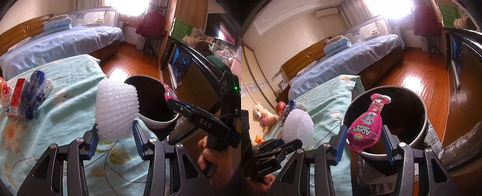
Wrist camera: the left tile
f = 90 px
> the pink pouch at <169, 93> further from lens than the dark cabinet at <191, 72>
No
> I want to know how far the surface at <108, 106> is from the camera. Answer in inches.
It's 3.8 inches away.
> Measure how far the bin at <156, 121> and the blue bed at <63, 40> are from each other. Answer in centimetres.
Around 72.0 centimetres, point to point.
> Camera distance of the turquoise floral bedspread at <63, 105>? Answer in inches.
Maybe 6.8 inches.
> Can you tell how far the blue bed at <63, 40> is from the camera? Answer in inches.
Estimated at 19.1 inches.
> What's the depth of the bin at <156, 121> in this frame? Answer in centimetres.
Roughly 19.4 centimetres.
